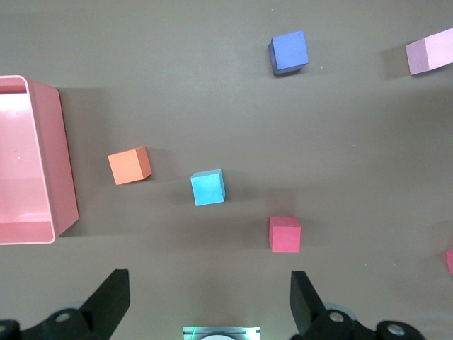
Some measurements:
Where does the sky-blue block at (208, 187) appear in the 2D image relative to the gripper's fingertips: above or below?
Above

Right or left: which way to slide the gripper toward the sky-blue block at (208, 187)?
Left

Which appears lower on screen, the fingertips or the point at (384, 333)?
The point at (384, 333)

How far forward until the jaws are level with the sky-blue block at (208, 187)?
Approximately 15.2 in

